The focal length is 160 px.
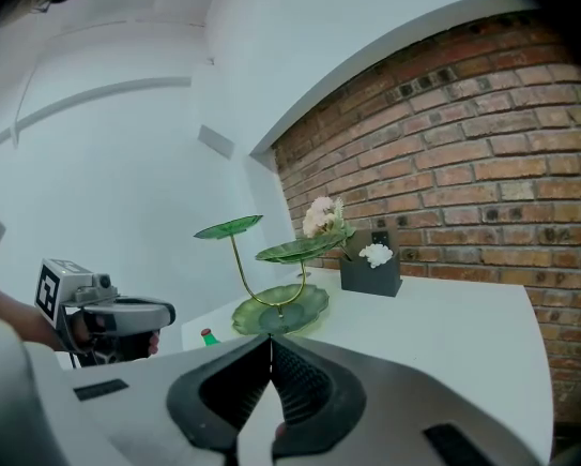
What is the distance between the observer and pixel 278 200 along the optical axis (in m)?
0.940

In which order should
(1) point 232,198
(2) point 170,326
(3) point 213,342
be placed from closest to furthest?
(3) point 213,342 < (2) point 170,326 < (1) point 232,198

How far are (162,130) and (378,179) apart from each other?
3.653ft

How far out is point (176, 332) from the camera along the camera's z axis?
0.621m

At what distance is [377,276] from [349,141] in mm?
505

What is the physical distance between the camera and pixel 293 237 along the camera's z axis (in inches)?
38.27

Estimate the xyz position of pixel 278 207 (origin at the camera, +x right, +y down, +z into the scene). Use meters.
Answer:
(-0.067, -0.149, 0.936)

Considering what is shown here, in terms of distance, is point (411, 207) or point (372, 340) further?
point (411, 207)

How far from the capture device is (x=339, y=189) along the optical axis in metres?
0.678

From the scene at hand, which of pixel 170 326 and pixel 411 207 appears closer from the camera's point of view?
pixel 411 207

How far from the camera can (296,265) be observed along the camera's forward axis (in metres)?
0.975

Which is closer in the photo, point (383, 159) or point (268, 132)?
point (383, 159)

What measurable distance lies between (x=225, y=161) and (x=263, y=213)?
1.347 feet

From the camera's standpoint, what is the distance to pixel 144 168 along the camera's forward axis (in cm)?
64.3

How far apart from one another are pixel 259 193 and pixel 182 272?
0.584m

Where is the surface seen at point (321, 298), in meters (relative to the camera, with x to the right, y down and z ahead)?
(0.079, 0.159, 0.379)

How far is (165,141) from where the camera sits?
2.332 ft

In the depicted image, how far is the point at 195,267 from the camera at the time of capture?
739 millimetres

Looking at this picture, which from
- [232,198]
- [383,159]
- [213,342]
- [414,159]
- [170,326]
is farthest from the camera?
[232,198]

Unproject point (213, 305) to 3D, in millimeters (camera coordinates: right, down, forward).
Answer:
(-414, 388, 760)

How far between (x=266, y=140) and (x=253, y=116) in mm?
147

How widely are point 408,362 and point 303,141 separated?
2.836 feet

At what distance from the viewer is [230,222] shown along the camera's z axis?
297 millimetres
